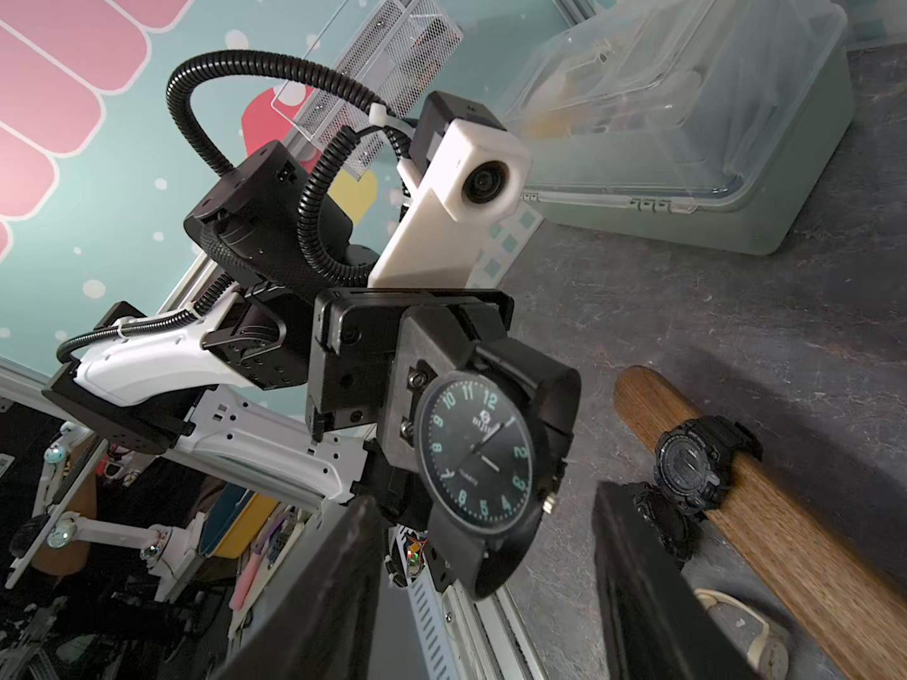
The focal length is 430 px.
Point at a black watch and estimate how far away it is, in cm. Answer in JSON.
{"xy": [694, 452], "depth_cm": 30.4}
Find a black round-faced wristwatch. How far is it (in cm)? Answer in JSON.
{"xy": [495, 413], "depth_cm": 15.0}
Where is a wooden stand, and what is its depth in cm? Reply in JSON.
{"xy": [873, 633], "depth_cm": 21.6}
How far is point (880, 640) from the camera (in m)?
0.213
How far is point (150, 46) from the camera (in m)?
0.601
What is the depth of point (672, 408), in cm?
34.6
